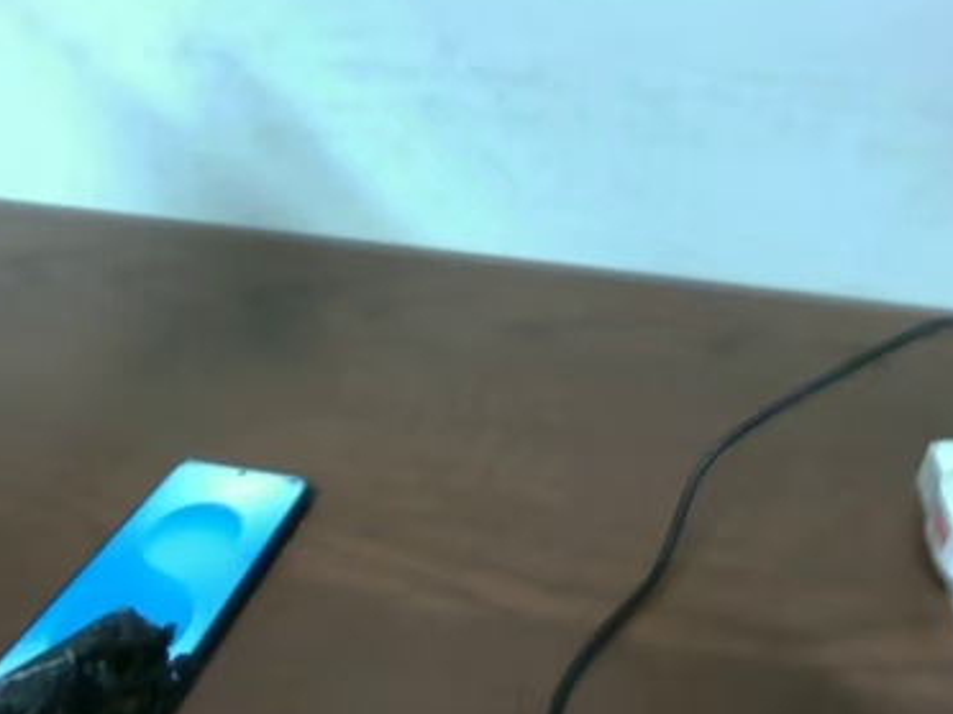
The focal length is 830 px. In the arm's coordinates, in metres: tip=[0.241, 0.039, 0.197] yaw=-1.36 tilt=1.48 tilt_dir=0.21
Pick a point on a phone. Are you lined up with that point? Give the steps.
Phone: at (180, 564)
Going straight down, the gripper lands: below the image
Gap right in the image ~ -0.152 m
Gap up in the image ~ 0.206 m
Image right, in the arm's axes = (cos(yaw), sin(yaw)) = (cos(-1.36), sin(-1.36)) = (0.209, -0.978)
Image up, in the arm's axes = (-sin(yaw), cos(yaw)) = (0.978, 0.209)
Move = gap right * image right + gap up * image up = -0.152 * (0.209, -0.978) + 0.206 * (0.978, 0.209) = (0.170, 0.192) m
New position = tip + move = (0.241, 0.039) + (0.170, 0.192) = (0.411, 0.231) m
Length of the move = sqrt(0.170**2 + 0.192**2) = 0.256 m
Lined up (within 0.02 m)? 0.256 >= 0.02, so no
